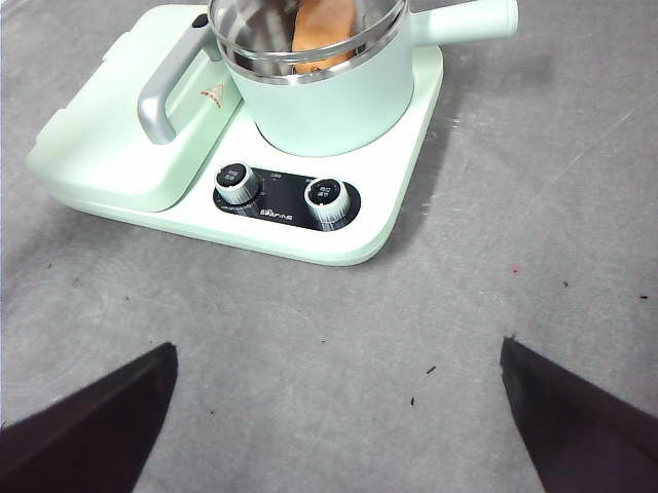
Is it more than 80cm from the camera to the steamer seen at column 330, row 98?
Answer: no
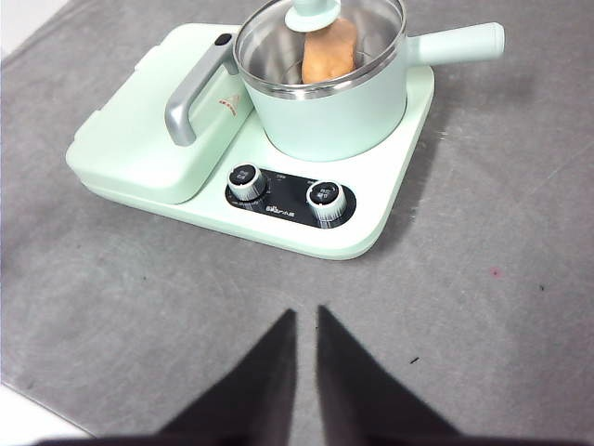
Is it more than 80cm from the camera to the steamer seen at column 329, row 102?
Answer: no
